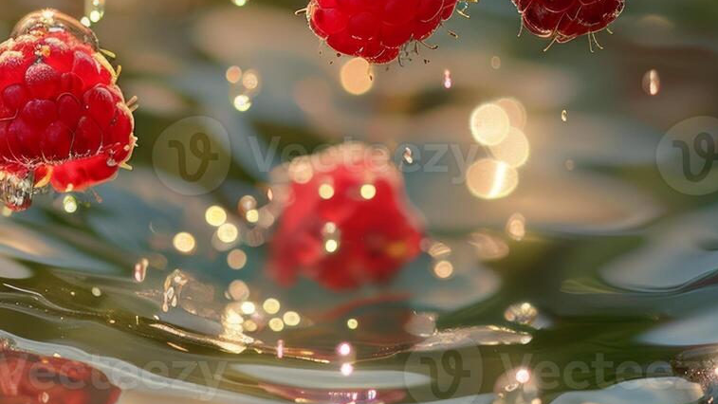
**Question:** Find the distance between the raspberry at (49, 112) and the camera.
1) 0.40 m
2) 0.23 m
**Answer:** 2)

